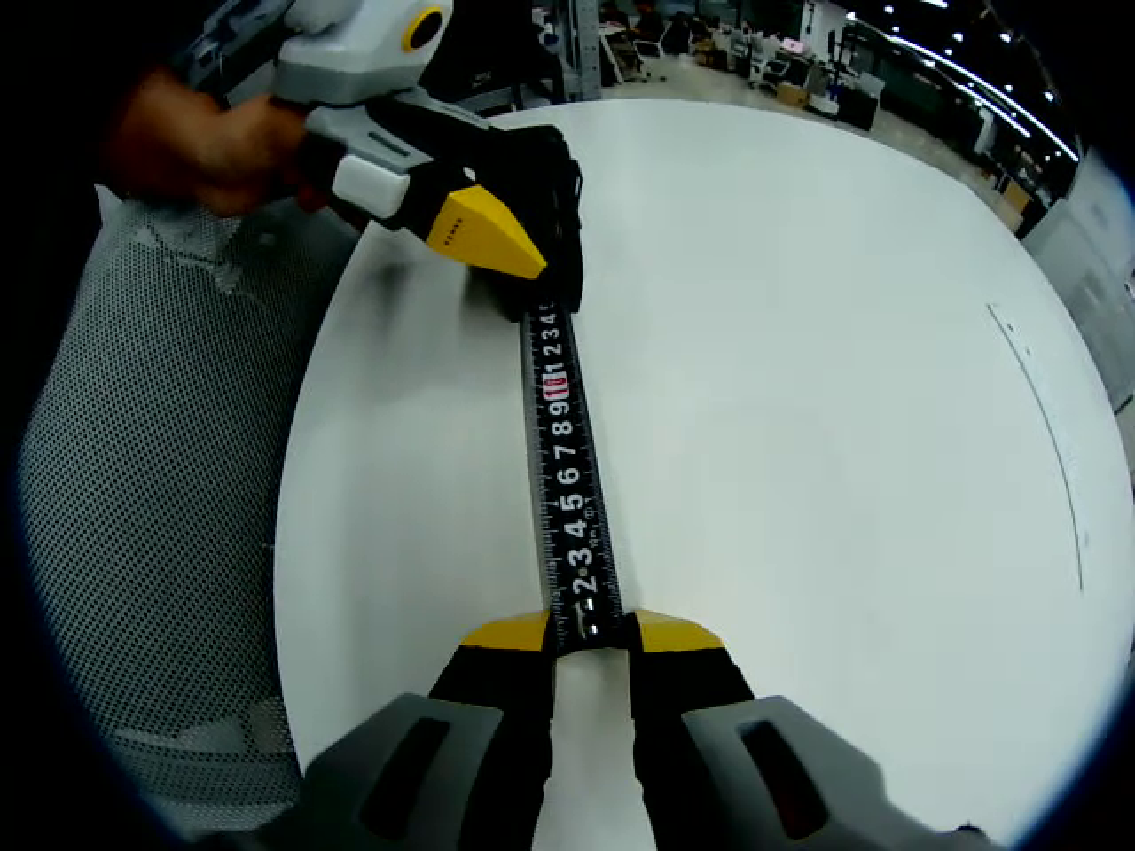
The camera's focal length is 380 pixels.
**Question:** What distance separates the tape measure seen at [577, 559] from the camera? Give it in cm. Roughly is fine. Digits only.
**Answer:** 12

